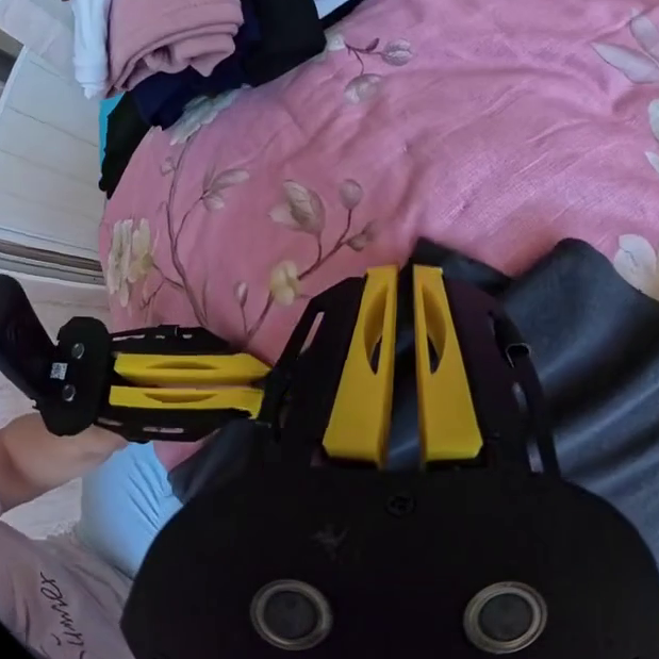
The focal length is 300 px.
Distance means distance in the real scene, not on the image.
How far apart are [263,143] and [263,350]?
0.161 meters

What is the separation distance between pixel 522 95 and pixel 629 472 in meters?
0.233

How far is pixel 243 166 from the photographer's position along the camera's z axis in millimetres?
218

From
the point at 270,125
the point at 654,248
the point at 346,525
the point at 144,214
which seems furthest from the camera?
the point at 144,214

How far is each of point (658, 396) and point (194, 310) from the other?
324mm

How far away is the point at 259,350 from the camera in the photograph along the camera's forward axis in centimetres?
20.7

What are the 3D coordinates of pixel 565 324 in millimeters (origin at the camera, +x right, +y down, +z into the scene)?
(113, 2, 115)

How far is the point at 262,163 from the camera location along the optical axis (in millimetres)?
209

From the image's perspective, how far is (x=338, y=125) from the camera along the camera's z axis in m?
0.176

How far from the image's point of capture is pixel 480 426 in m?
0.062

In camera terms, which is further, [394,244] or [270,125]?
[270,125]

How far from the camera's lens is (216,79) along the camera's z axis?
190 millimetres

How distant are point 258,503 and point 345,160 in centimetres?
18.7

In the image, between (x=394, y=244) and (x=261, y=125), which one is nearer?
(x=394, y=244)

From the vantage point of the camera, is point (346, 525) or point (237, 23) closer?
point (346, 525)

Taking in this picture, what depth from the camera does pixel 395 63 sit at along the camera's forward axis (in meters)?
0.151

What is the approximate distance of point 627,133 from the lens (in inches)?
3.31

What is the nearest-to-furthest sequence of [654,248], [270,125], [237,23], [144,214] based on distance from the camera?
1. [654,248]
2. [237,23]
3. [270,125]
4. [144,214]

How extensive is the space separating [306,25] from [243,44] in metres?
0.052

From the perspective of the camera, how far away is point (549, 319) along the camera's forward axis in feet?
0.388

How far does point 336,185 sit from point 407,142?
0.053 meters

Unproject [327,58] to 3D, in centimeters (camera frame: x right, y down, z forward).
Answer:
(-1.5, -21.6, 17.9)

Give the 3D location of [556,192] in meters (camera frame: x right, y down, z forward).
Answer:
(0.118, -0.069, 0.114)
